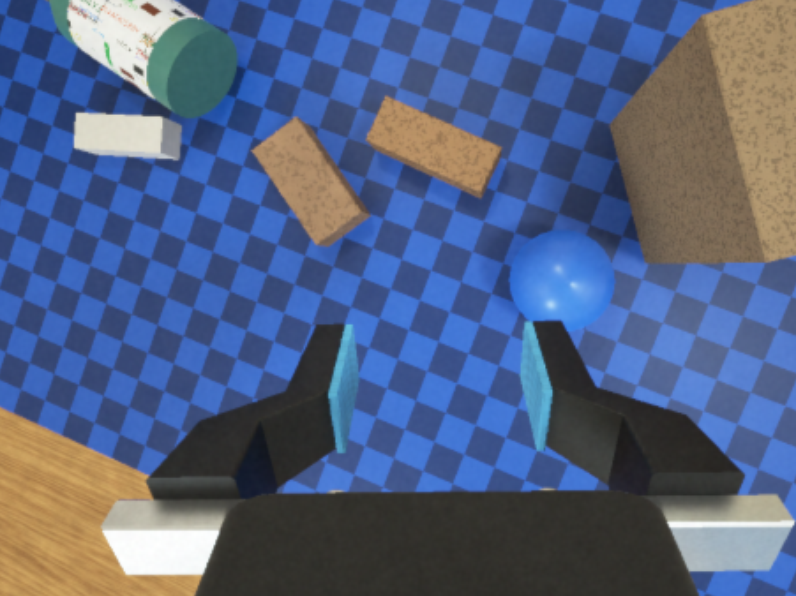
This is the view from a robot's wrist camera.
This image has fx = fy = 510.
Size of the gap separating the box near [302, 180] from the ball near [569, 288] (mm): 93
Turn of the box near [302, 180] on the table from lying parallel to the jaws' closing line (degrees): 56
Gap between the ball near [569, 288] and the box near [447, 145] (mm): 39
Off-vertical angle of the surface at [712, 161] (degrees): 0
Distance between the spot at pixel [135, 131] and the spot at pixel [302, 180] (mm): 118
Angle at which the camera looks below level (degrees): 79
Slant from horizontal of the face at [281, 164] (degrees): 0
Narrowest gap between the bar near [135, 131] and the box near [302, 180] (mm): 63
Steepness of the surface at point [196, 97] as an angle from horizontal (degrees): 90
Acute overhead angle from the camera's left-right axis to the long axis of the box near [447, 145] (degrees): 25
